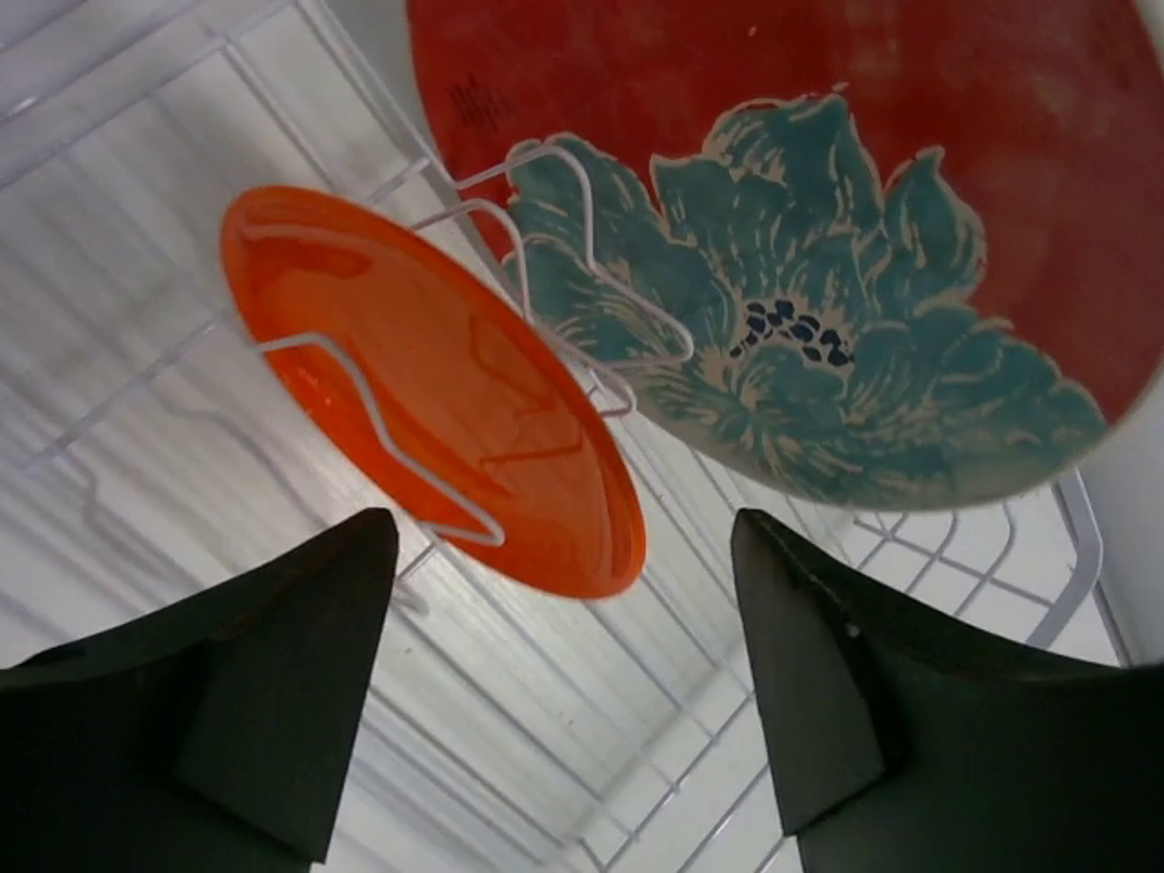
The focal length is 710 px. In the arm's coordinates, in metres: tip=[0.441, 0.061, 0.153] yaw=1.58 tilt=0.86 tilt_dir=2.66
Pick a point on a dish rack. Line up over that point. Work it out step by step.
Dish rack: at (542, 732)
Where the gripper would land: (389, 437)
Error right in the picture ≈ 0.065 m
Error up in the picture ≈ -0.146 m
Picture right, in the arm's axes = (cos(yaw), sin(yaw)) = (cos(1.58), sin(1.58)) = (-0.009, 1.000)
Picture up, in the arm's axes = (-sin(yaw), cos(yaw)) = (-1.000, -0.009)
Move = error right * picture right + error up * picture up = 0.065 * (-0.009, 1.000) + (-0.146) * (-1.000, -0.009) = (0.145, 0.066) m
Target = tip + move = (0.441, 0.061) + (0.145, 0.066) = (0.586, 0.127) m
Length of the move = sqrt(0.145^2 + 0.066^2) = 0.159 m
Lined up to begin with (within 0.02 m)? 0.159 >= 0.02, so no
